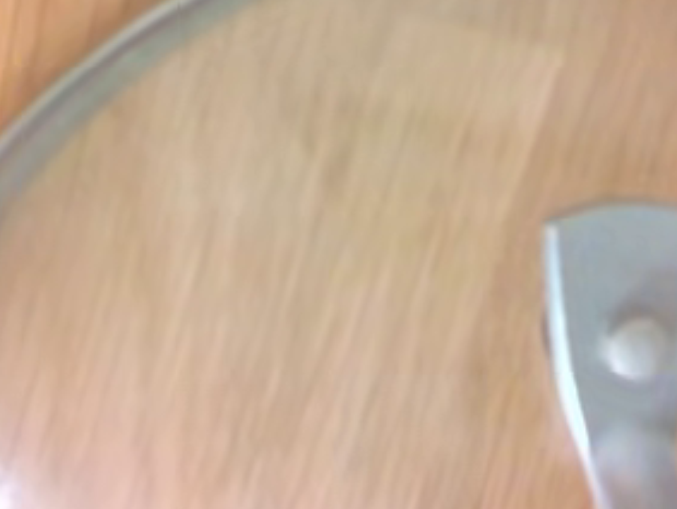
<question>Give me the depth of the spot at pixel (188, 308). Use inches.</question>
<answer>Approx. 9.7 in</answer>
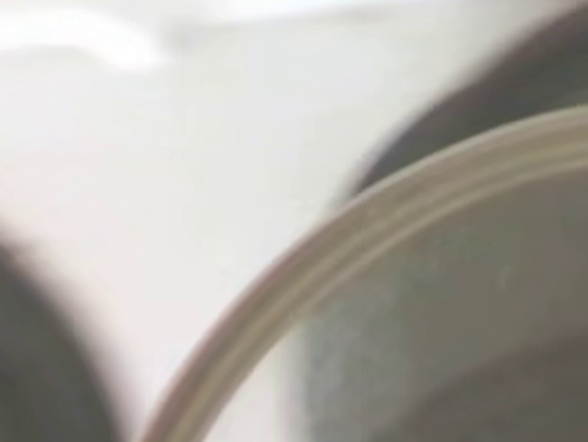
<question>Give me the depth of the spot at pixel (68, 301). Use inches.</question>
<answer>Approx. 15.5 in</answer>
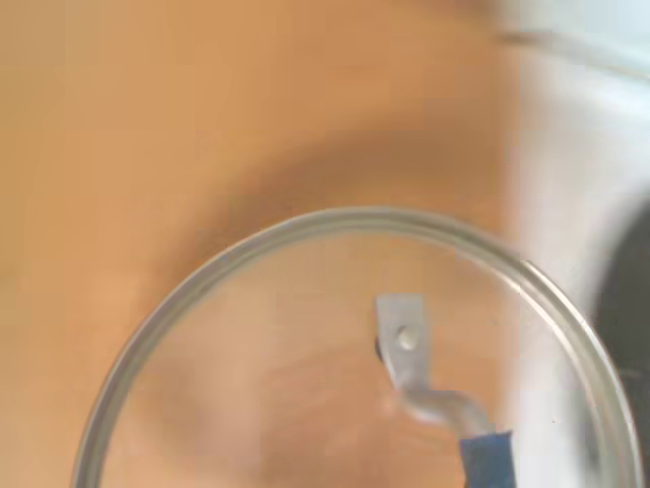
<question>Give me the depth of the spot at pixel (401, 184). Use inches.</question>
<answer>Approx. 11.2 in</answer>
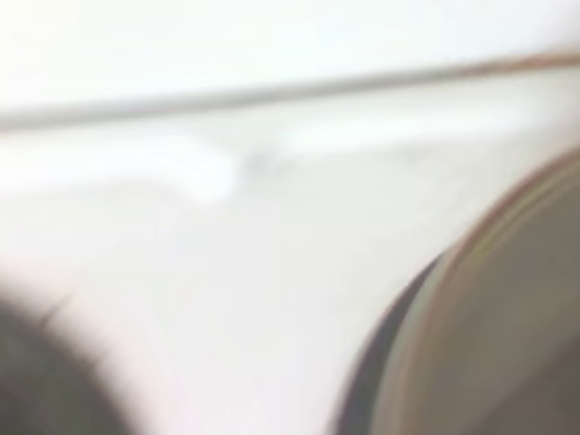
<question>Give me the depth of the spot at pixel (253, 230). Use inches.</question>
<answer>Approx. 16.1 in</answer>
